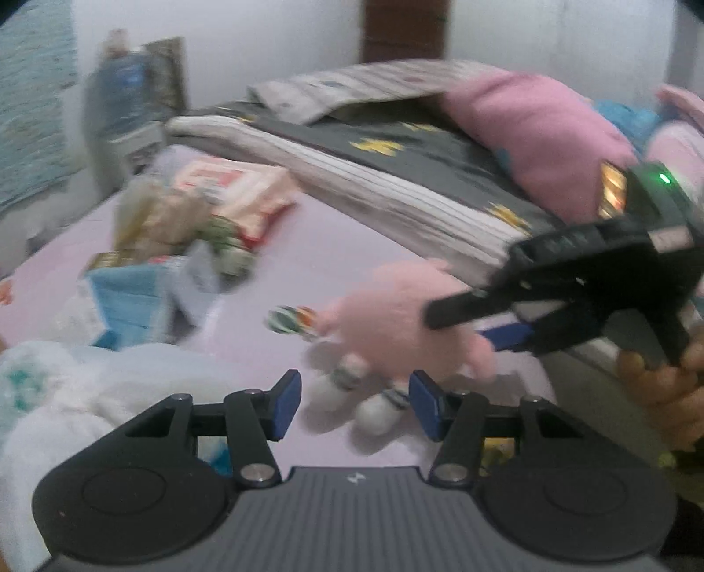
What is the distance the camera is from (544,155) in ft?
1.220

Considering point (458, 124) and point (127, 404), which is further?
point (458, 124)

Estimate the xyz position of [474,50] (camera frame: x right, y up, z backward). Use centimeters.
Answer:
(87.5, 182.1, -178.2)

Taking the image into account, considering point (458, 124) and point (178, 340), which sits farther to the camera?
point (458, 124)

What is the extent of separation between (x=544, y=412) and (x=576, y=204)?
0.388 m

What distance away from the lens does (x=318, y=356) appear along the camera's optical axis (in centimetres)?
26.4

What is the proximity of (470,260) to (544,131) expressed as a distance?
0.250 meters

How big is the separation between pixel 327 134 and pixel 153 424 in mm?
511

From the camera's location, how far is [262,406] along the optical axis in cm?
9.8

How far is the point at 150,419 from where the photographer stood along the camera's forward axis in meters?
0.075

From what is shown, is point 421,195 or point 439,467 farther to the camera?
point 421,195

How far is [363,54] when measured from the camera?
7.378ft

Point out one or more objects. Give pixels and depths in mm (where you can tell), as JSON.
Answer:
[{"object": "white cloth", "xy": [66, 396]}, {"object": "pink plush toy", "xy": [396, 321]}, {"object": "lilac bed sheet", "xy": [343, 238], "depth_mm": 357}, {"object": "pink pillow", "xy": [537, 128], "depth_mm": 373}]

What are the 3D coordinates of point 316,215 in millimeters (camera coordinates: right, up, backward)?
(-47, 99, -382)

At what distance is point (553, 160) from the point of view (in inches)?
14.25

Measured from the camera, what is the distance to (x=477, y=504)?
5.0cm

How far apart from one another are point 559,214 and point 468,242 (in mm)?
173

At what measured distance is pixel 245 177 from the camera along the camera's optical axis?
353 mm
